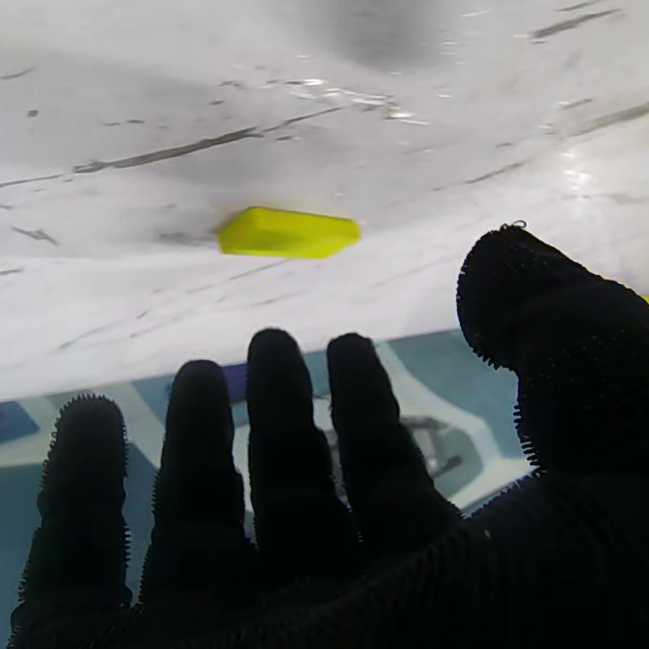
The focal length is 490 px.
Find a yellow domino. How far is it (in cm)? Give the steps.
Location: (288, 232)
Opposite edges: (218, 228), (360, 239)
Apparent size = sqrt((360 - 218)^2 + (239 - 228)^2) = 142 px
True size ≈ 4.6 cm
Distance = focal length * true size / apparent size = 490 * 4.6 / 142 = 15.9 cm
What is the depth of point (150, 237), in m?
0.14
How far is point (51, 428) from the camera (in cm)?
52.2
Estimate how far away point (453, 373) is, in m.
0.77
